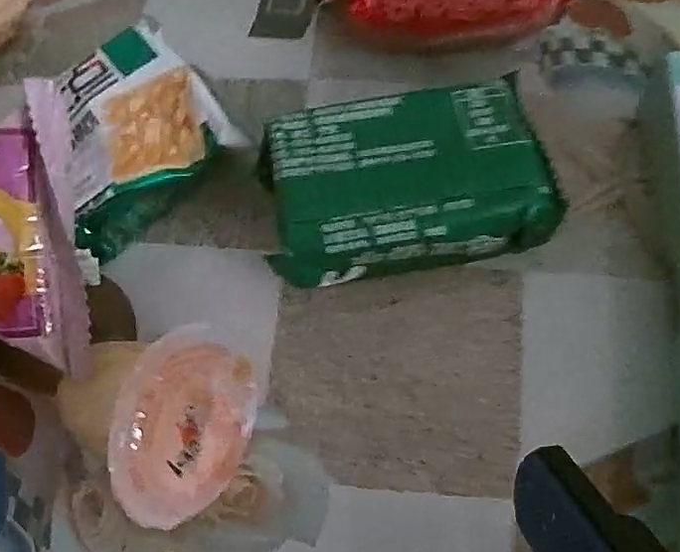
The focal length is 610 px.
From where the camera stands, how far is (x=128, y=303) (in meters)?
0.167

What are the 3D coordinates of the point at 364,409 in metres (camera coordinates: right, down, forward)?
(0.007, 0.034, 0.154)

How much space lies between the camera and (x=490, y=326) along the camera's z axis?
0.160 m

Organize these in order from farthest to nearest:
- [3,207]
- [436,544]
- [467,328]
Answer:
[467,328] > [436,544] > [3,207]

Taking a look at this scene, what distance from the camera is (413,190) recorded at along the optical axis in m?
0.148

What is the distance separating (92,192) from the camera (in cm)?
15.2

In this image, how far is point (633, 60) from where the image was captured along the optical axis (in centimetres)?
19.2

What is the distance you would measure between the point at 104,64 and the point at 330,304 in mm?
96

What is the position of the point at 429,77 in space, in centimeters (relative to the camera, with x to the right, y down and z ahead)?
(3.0, -6.4, 19.1)

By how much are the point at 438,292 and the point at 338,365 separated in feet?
0.110

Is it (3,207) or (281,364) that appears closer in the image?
(3,207)

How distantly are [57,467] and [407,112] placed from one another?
0.135 metres

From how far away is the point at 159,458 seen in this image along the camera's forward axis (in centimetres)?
12.1

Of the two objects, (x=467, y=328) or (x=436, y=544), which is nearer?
(x=436, y=544)

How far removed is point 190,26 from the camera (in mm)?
204

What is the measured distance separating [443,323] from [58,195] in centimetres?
10.2

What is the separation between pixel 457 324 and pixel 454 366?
12mm

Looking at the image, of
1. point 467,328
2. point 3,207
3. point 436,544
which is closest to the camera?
point 3,207

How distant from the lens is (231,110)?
18.9 cm

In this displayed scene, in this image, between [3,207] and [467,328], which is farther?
[467,328]

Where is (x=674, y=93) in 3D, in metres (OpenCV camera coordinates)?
(0.095, -0.050, 0.148)

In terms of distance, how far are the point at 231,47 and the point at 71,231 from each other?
10.3 cm

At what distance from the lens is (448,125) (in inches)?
6.10
